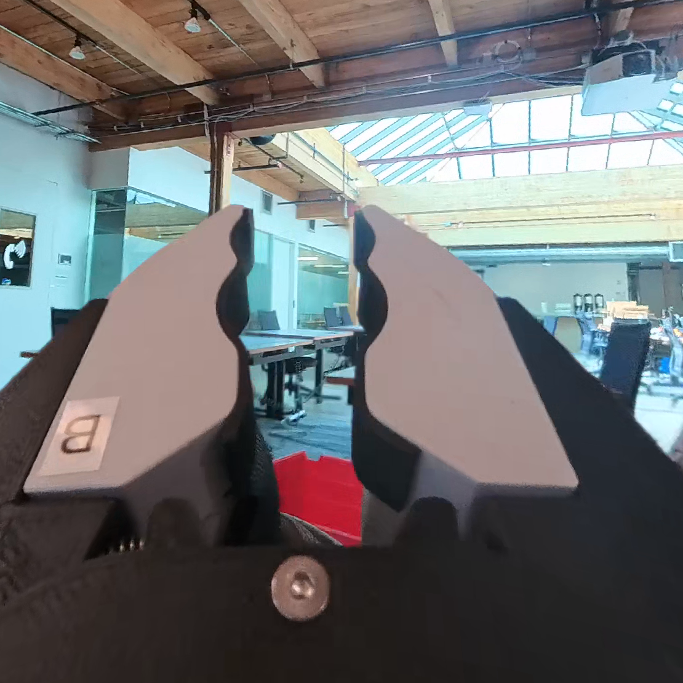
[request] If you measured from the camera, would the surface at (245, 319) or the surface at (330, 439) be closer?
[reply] Looks like the surface at (245, 319).
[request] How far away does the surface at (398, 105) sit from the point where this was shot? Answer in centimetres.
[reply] About 432 centimeters from the camera.
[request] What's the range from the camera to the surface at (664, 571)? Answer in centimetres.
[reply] About 6 centimeters.
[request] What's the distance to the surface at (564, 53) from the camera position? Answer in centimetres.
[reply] Roughly 383 centimeters from the viewpoint.
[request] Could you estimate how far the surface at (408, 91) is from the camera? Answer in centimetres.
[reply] 430 centimeters from the camera.
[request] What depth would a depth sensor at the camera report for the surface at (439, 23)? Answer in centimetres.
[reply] 337 centimeters.
